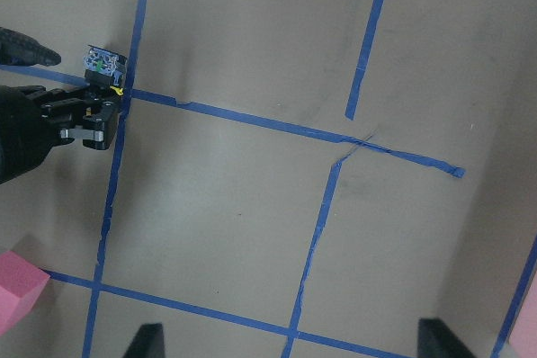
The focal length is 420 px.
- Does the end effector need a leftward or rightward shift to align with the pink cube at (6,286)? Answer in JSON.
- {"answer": "left"}
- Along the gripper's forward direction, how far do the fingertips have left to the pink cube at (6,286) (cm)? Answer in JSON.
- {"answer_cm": 29.0}
